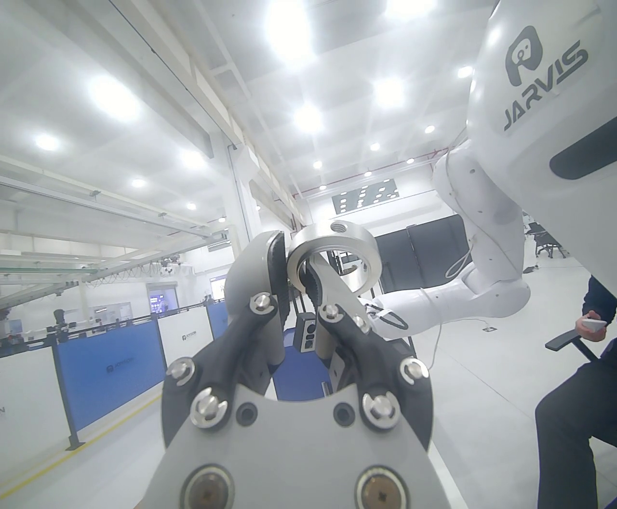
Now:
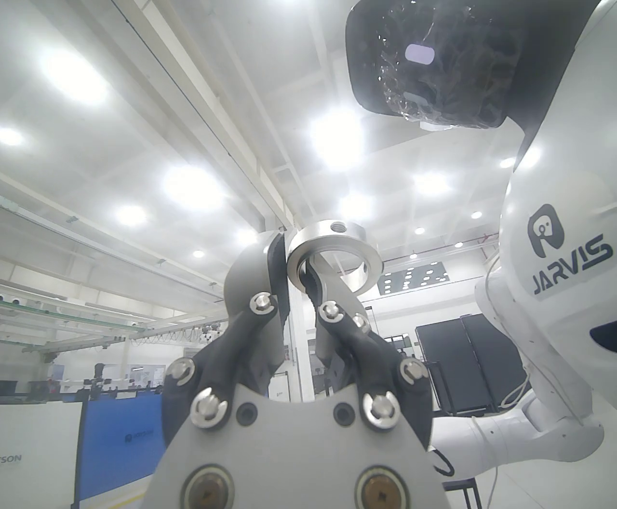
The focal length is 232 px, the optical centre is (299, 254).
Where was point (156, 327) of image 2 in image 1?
[110, 267]
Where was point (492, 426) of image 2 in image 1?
[437, 293]
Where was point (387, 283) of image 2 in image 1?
[343, 202]
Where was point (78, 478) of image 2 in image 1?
[69, 414]
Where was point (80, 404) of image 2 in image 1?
[49, 348]
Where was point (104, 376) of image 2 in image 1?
[67, 320]
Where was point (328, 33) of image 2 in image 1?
out of view
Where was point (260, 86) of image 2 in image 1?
out of view
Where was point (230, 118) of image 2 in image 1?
[149, 1]
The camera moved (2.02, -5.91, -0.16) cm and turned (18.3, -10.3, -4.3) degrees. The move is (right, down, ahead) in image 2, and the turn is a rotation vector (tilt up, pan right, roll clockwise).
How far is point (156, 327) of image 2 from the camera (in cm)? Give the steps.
Same point in image 1: (110, 267)
Lens distortion: too large to triangulate
Depth: about 581.7 cm
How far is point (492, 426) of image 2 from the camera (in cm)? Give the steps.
Same point in image 1: (437, 293)
Lens distortion: too large to triangulate
Depth: about 38.8 cm
